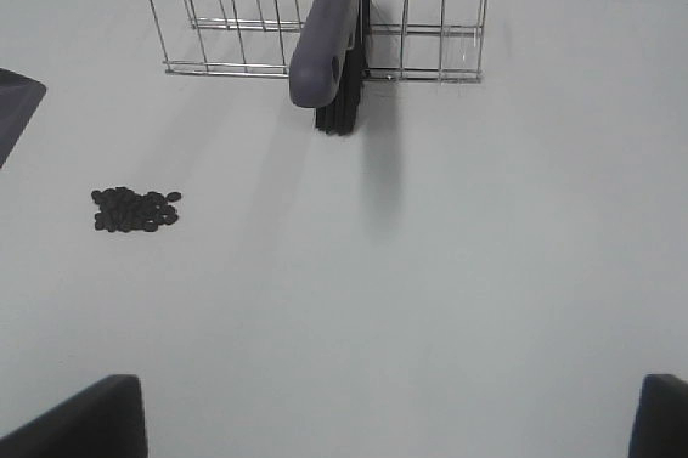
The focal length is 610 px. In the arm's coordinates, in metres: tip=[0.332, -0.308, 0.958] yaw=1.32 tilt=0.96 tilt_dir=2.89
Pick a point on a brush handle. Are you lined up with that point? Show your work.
Brush handle: pixel (331, 24)
Spot straight below the gripper: below the image
Offset right in the image ~ -0.030 m
Offset up in the image ~ 0.293 m
Image right, in the arm's axes = (cos(yaw), sin(yaw)) = (cos(1.32), sin(1.32)) = (0.248, 0.969)
Image up, in the arm's axes = (-sin(yaw), cos(yaw)) = (-0.969, 0.248)
Move = offset right * image right + offset up * image up = -0.030 * (0.248, 0.969) + 0.293 * (-0.969, 0.248) = (-0.291, 0.044) m
Goal = tip + move = (0.332, -0.308) + (-0.291, 0.044) = (0.041, -0.264) m
Distance to move = sqrt((-0.291)**2 + 0.044**2) = 0.294 m
Lined up (within 0.02 m)? 0.294 >= 0.02, so no
